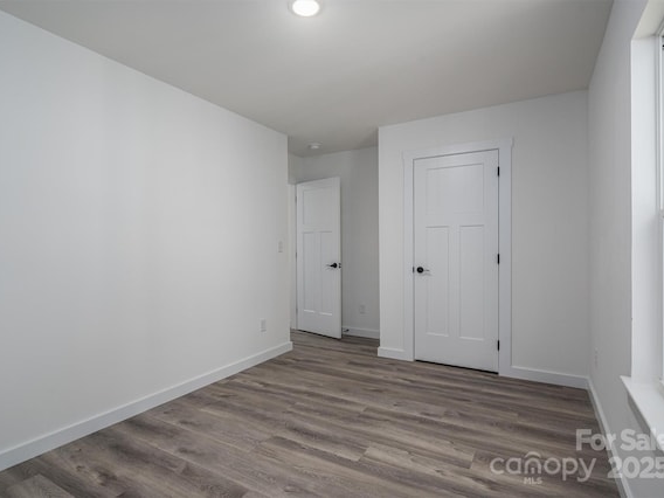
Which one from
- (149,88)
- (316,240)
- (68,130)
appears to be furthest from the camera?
(316,240)

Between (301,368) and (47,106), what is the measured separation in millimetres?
2914

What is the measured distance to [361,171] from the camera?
5028 millimetres

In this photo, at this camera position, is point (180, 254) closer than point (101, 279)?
No

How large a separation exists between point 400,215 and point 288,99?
1639 mm

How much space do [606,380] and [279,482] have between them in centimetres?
199

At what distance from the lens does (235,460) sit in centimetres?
210

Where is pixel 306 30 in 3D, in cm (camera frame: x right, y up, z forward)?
(-15, 132, 225)

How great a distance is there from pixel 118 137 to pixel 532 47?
9.44 feet

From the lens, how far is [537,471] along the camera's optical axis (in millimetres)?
1998

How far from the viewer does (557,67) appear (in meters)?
2.74

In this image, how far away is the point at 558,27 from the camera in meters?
2.24

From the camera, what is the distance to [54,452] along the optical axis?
84.8 inches

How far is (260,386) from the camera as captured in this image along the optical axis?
3.23 metres

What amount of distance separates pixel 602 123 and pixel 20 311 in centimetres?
369

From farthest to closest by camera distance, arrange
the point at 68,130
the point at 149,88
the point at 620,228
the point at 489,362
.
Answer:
the point at 489,362 > the point at 149,88 > the point at 68,130 > the point at 620,228

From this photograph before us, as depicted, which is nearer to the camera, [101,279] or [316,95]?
[101,279]

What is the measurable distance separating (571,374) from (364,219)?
284 cm

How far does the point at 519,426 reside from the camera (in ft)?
8.20

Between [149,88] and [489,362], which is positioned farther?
[489,362]

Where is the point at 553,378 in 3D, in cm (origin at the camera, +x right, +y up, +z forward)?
(192, -112, 328)

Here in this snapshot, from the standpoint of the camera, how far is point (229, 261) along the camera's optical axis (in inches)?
141

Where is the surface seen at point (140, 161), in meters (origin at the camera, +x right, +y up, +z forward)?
(-1.44, 0.65, 2.76)
